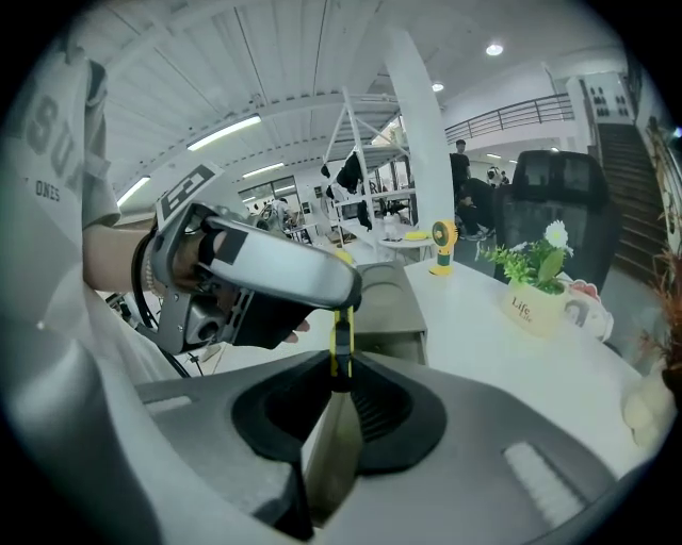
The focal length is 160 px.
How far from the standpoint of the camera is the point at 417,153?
1.067 metres

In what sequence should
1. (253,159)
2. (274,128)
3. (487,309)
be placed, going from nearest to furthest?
(487,309) → (274,128) → (253,159)

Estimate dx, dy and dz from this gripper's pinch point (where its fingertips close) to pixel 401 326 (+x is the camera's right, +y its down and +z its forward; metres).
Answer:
(0.088, 0.019, 0.096)

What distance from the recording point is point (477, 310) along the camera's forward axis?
26.6cm

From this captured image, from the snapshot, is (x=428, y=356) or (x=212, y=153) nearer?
(x=428, y=356)

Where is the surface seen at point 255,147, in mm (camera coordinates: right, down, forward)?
(-2007, -2952, 2964)

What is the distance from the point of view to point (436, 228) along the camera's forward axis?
398 mm

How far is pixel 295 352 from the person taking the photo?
11.17 inches

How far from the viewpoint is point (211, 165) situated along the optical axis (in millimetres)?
93

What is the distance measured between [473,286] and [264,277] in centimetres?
45.2

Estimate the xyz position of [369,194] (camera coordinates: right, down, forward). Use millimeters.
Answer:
(241, -654, 1256)

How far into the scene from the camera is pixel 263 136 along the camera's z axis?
8.618 feet

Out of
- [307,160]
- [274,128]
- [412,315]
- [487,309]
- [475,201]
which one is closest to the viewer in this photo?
[412,315]

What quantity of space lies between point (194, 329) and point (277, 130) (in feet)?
13.268

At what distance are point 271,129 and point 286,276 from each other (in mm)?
3955

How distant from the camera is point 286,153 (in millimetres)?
3855

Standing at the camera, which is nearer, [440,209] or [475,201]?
[440,209]

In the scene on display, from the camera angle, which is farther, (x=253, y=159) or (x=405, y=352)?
(x=253, y=159)

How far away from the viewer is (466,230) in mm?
1918

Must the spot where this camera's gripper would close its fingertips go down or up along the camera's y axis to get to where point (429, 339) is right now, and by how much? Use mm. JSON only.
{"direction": "down", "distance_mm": 63}

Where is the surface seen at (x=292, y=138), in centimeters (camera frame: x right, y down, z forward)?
(-115.3, -322.2, 313.6)

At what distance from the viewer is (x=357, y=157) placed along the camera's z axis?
3.800ft

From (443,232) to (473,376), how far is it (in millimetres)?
341

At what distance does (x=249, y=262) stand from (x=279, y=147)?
4.845 m

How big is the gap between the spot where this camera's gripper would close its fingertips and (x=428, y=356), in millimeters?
199

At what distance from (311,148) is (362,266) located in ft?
16.753

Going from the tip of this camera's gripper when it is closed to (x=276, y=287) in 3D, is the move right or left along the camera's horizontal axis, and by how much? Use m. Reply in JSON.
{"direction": "left", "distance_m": 0.023}
